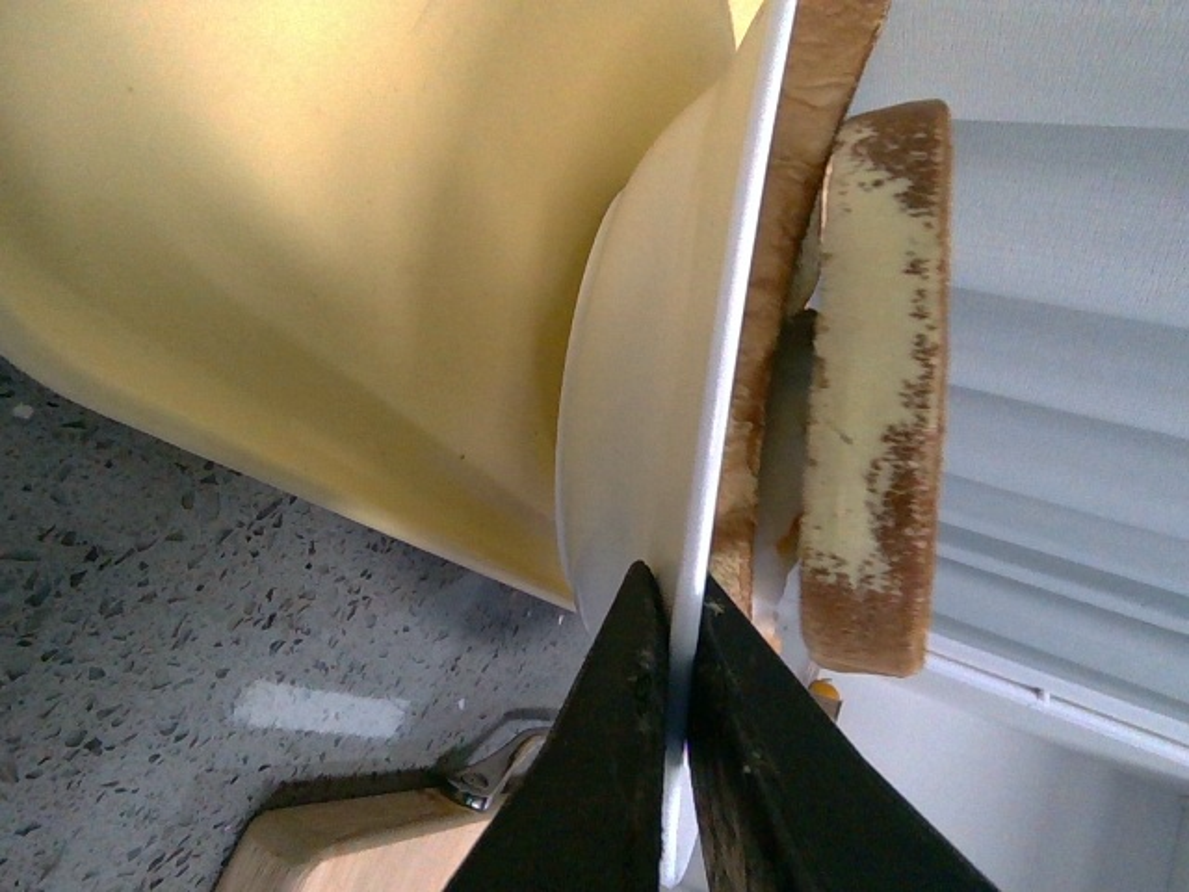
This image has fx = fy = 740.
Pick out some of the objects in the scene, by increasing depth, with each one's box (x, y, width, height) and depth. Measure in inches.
wooden block: [801, 100, 150, 576]; 3.8 in
yellow plastic bin: [0, 0, 756, 604]; 3.9 in
wooden board: [216, 790, 278, 102]; 5.7 in
metal clip: [446, 727, 104, 85]; 7.1 in

